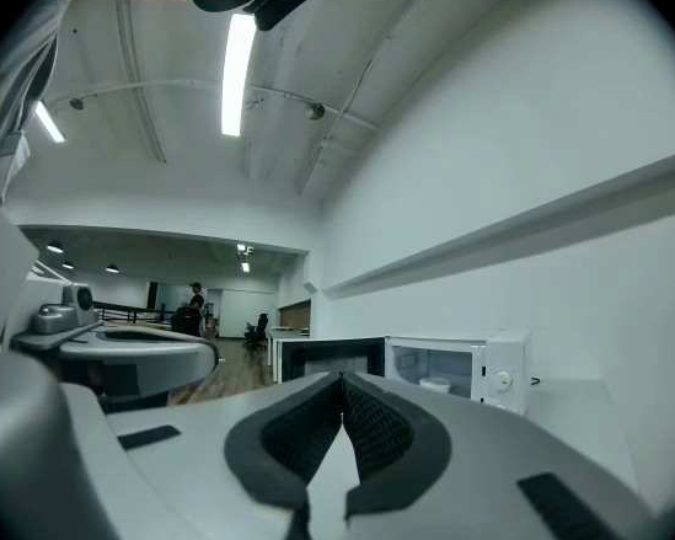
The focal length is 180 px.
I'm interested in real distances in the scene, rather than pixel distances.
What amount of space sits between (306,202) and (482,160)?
257.6 centimetres

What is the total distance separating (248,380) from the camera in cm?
244.5

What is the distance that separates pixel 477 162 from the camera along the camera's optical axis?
73.7cm

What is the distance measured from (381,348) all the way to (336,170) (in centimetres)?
242.0

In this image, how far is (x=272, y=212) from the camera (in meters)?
2.663

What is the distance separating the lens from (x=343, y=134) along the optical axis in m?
1.803

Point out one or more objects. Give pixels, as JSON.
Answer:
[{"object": "person", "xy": [197, 303]}, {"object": "small pale dish", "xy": [435, 384]}]

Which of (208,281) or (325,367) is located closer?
(325,367)

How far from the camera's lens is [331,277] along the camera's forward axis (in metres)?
2.301

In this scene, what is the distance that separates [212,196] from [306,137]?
61.56 inches

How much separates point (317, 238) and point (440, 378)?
2.529 m

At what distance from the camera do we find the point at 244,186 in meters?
2.563

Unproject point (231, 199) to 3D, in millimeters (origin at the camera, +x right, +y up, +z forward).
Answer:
(-1533, 1037, 2455)

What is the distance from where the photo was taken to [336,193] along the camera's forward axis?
245.0cm

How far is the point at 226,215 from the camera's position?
7.835 feet

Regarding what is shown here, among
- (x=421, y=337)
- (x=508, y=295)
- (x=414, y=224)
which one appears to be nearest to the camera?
(x=421, y=337)

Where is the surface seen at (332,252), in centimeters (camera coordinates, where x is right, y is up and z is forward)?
(-6.3, 22.1, 236.6)

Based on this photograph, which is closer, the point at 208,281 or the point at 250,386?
the point at 250,386
